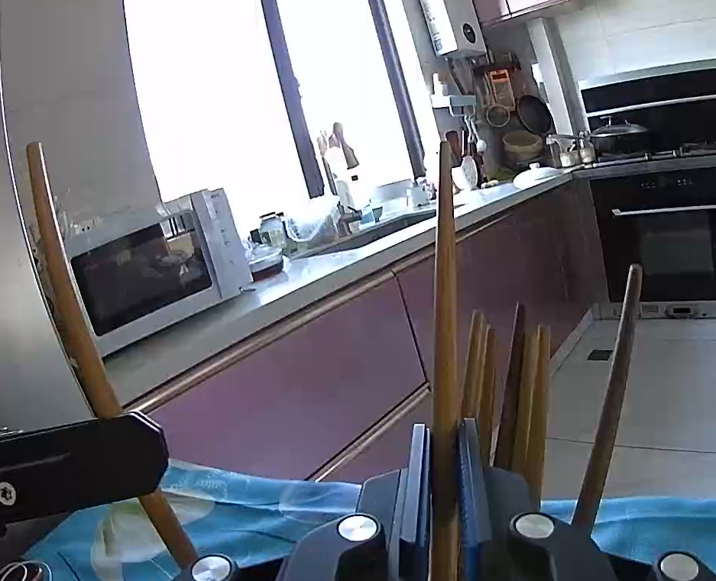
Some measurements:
> Is the distance from the camera to the point at 221,298 smaller than the distance from the camera to the point at 349,197?
A: Yes
B: No
A
> Is the distance from the camera to the point at 396,227 smaller than the distance from the camera to the point at 465,530?
A: No
B: Yes
A
> Is the distance from the camera to the point at 432,3 smaller than the distance from the camera to the point at 679,252?
A: Yes
B: No
B
> Please determine how far apart the point at 396,227 and the point at 432,3 are.
A: 4.6 ft
B: 8.9 ft
C: 1.2 ft
D: 2.3 ft
A
> Tell me how far into the scene the point at 356,114 sits, measured from the camera.
A: 6.9 ft
B: 14.5 ft
C: 1.6 ft
D: 3.3 ft
A
> Quick check: how far is the point at 221,298 from the point at 356,114?
A: 7.6 ft
B: 12.2 ft
C: 4.7 ft
D: 2.9 ft
C
> What's the 3D distance the point at 679,252 to the point at 349,197?
A: 8.2 ft
B: 4.9 ft
C: 3.0 ft
D: 13.5 ft
B
